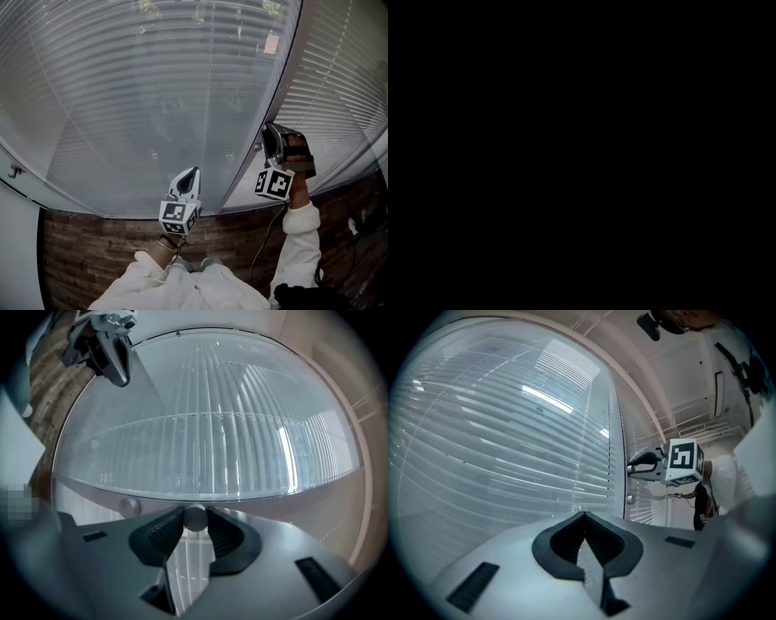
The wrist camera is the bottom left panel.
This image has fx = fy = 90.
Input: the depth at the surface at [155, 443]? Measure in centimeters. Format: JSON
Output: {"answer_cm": 15.9}
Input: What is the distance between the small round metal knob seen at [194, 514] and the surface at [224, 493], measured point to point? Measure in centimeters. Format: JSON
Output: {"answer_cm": 5.5}
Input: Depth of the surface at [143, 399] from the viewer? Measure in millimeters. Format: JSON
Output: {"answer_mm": 186}
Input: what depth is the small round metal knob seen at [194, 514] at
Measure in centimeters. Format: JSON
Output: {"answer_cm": 10.0}
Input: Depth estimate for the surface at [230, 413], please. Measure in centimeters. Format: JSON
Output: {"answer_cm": 15.6}
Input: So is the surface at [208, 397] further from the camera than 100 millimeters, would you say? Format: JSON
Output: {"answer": true}
